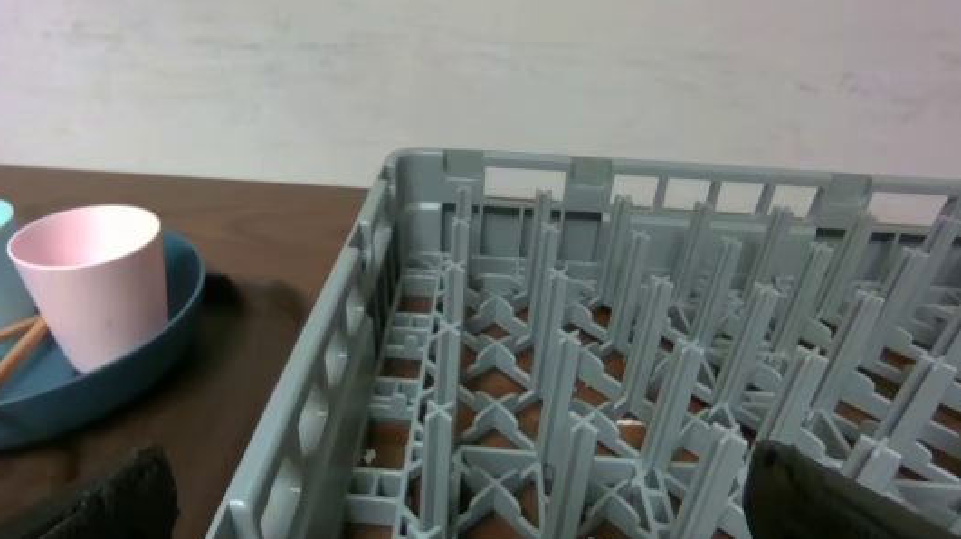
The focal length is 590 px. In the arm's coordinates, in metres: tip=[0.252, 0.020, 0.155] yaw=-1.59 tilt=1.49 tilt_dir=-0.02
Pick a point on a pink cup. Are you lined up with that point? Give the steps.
Pink cup: pixel (80, 277)
Spot straight below the gripper: below the image
Error right in the image ~ -0.185 m
Error up in the image ~ 0.187 m
Image right, in the arm's axes = (cos(yaw), sin(yaw)) = (cos(-1.59), sin(-1.59)) = (-0.019, -1.000)
Image up, in the arm's axes = (-sin(yaw), cos(yaw)) = (1.000, -0.019)
Move = error right * image right + error up * image up = -0.185 * (-0.019, -1.000) + 0.187 * (1.000, -0.019) = (0.191, 0.181) m
New position = tip + move = (0.252, 0.020) + (0.191, 0.181) = (0.443, 0.201) m
Distance to move = sqrt(0.191**2 + 0.181**2) = 0.263 m
Lined up (within 0.02 m)? 0.263 >= 0.02, so no
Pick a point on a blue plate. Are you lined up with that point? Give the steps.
Blue plate: pixel (51, 398)
Spot straight below the gripper: below the image
Error right in the image ~ -0.189 m
Error up in the image ~ 0.147 m
Image right, in the arm's axes = (cos(yaw), sin(yaw)) = (cos(-1.59), sin(-1.59)) = (-0.019, -1.000)
Image up, in the arm's axes = (-sin(yaw), cos(yaw)) = (1.000, -0.019)
Move = error right * image right + error up * image up = -0.189 * (-0.019, -1.000) + 0.147 * (1.000, -0.019) = (0.151, 0.186) m
New position = tip + move = (0.252, 0.020) + (0.151, 0.186) = (0.403, 0.206) m
Distance to move = sqrt(0.151**2 + 0.186**2) = 0.240 m
Lined up (within 0.02 m)? 0.240 >= 0.02, so no
